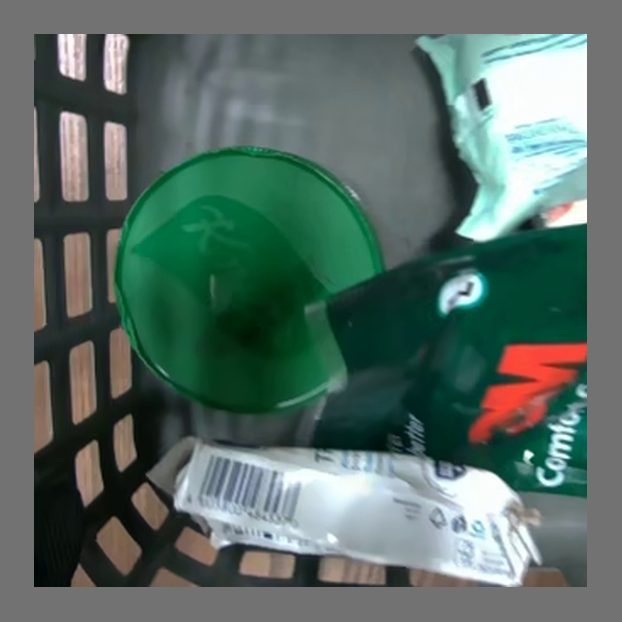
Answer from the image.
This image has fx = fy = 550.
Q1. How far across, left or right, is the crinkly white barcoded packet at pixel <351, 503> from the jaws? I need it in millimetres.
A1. 4 mm to the left

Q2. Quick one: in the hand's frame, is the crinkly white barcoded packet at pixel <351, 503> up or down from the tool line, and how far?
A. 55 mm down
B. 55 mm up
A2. A

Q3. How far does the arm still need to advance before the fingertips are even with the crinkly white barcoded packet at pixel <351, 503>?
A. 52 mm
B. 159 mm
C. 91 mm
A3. A

